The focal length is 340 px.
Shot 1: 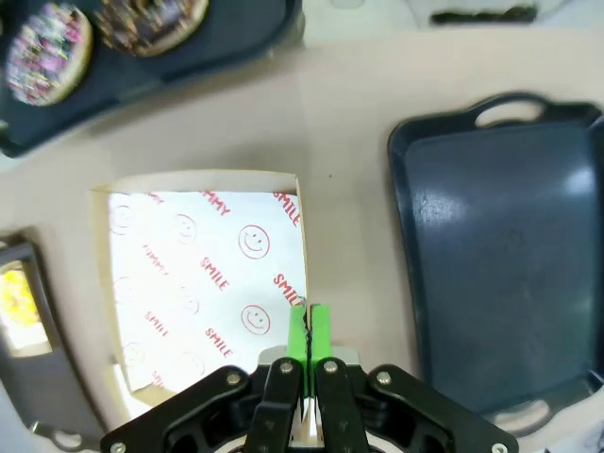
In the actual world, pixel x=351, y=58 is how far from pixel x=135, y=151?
Taking depth into account, pixel x=351, y=58 and pixel x=135, y=151 are 26.4cm apart.
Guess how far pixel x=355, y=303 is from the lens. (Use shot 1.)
Measured from the camera, pixel x=355, y=303 is 36.0cm away.
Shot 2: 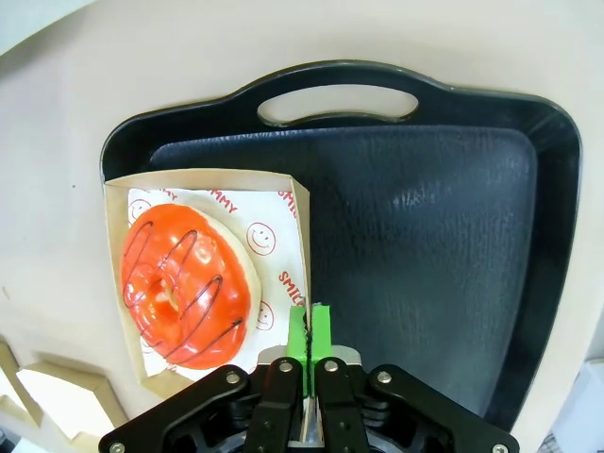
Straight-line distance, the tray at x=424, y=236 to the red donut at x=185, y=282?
The real-world distance between the tray at x=424, y=236 and the red donut at x=185, y=282 is approximately 13.8cm.
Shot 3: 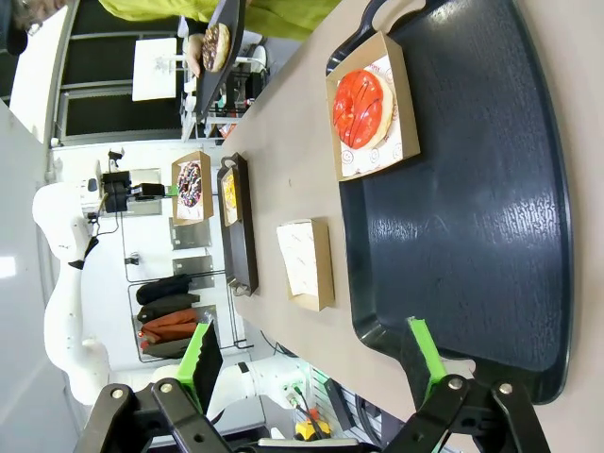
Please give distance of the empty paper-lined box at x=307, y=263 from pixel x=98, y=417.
In the real scene, the empty paper-lined box at x=307, y=263 and pixel x=98, y=417 are separated by 49.9cm, point to point.
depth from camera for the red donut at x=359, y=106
The photo places the red donut at x=359, y=106 at a depth of 36.3cm.
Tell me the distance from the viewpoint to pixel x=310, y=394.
The distance from the camera to pixel x=310, y=394 is 97.6cm.
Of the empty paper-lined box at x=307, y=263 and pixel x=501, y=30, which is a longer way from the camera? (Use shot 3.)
From the camera's viewpoint, the farther of the empty paper-lined box at x=307, y=263 and pixel x=501, y=30 is the empty paper-lined box at x=307, y=263.
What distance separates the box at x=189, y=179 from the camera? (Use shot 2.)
The range from the camera to the box at x=189, y=179 is 16.6cm.
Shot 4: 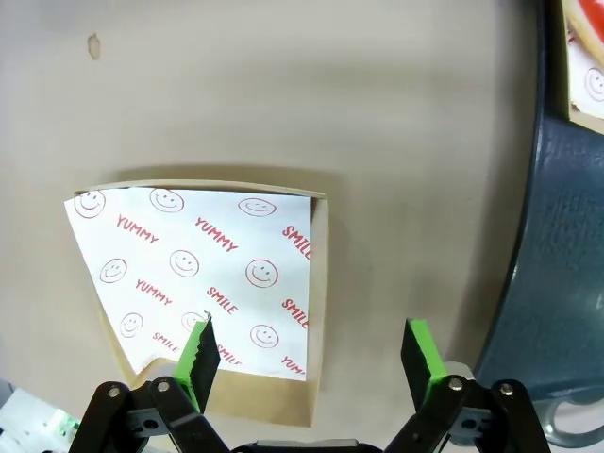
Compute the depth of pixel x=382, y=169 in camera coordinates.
From where the picture was taken, pixel x=382, y=169 is about 15.8cm away.
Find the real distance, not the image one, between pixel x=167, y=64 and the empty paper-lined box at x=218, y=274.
A straight line from pixel x=167, y=64 to the empty paper-lined box at x=218, y=274 would be 11.8cm long.
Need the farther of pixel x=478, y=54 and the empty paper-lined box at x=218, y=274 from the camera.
Ranking pixel x=478, y=54 and the empty paper-lined box at x=218, y=274 by depth, the farther comes out as the empty paper-lined box at x=218, y=274.
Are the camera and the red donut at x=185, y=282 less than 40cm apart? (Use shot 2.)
Yes.
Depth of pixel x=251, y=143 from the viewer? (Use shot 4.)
Measured from the camera, pixel x=251, y=143 is 16.1cm away.
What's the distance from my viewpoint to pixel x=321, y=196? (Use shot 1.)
The depth of pixel x=321, y=196 is 34.7cm.
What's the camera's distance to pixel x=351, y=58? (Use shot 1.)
Pixel x=351, y=58 has a depth from the camera of 32.1cm.
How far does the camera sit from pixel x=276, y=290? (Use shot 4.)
By my estimate, pixel x=276, y=290 is 18.9cm from the camera.
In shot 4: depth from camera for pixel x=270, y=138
The estimated depth of pixel x=270, y=138 from the camera is 15.9cm.
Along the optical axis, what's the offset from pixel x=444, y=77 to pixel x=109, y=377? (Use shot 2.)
The additional distance from the camera to pixel x=109, y=377, beyond pixel x=444, y=77, is 11.2cm.
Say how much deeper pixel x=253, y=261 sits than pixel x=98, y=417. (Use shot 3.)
How much farther pixel x=253, y=261 is than pixel x=98, y=417 from the camera: 80.3cm.
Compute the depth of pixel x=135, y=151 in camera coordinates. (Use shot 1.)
Relative to the camera, pixel x=135, y=151 sits at a depth of 36.2cm.
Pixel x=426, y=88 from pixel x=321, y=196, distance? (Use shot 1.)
Pixel x=426, y=88 and pixel x=321, y=196 are 16.0cm apart.
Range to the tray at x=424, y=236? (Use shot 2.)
The estimated depth of the tray at x=424, y=236 from the camera is 19.9cm.
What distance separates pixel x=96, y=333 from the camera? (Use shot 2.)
The estimated depth of pixel x=96, y=333 from the camera is 26.5cm.
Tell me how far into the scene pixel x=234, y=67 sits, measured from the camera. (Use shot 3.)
The distance from the camera to pixel x=234, y=67 is 302.9cm.
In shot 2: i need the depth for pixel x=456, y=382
Pixel x=456, y=382 lies at roughly 23.3cm from the camera.
